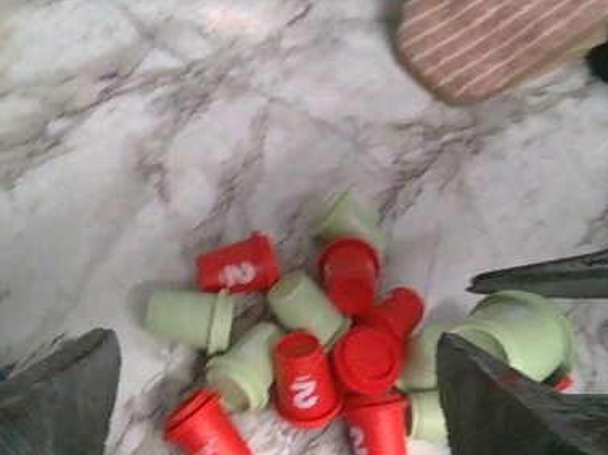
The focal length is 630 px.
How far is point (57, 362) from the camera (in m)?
0.118
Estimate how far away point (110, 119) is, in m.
0.397
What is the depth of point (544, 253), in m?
0.439
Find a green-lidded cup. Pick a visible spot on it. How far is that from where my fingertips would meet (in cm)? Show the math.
Where the fingertips would meet: at (256, 345), depth: about 15.0 cm
Green-lidded cup: at (238, 375), depth: about 31.4 cm
Ahead = object depth - fingertip depth = 31.4 - 15.0 = 16.4 cm
Right of the fingertips: about -1.6 cm
Down from the fingertips: about 3.5 cm
Distance = sqrt(ahead^2 + right^2 + down^2) = sqrt(16.4^2 + (-1.6)^2 + 3.5^2) = 16.8 cm
